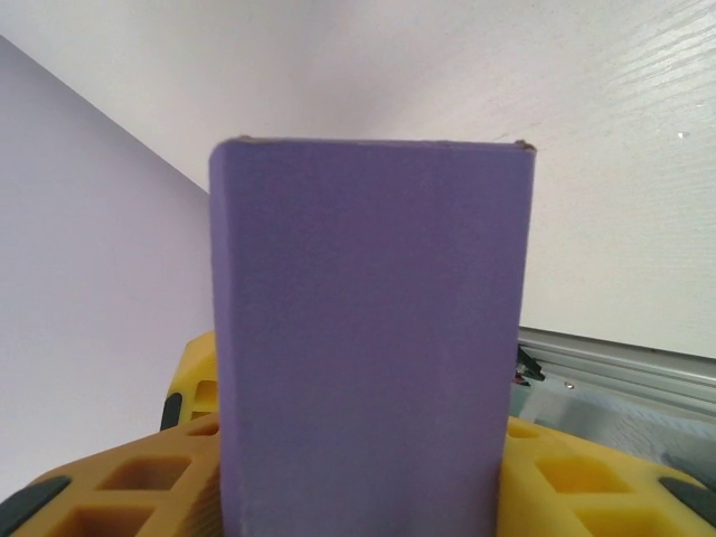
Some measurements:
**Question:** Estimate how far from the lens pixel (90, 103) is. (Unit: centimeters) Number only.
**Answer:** 60.4

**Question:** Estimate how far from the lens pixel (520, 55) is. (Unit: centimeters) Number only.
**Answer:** 16.2

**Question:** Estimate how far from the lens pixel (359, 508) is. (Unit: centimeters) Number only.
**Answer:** 6.4

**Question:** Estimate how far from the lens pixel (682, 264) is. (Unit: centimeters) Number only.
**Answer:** 20.8

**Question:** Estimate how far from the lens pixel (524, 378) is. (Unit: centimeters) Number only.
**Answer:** 48.8

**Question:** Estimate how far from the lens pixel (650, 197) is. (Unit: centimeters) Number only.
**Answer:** 18.4

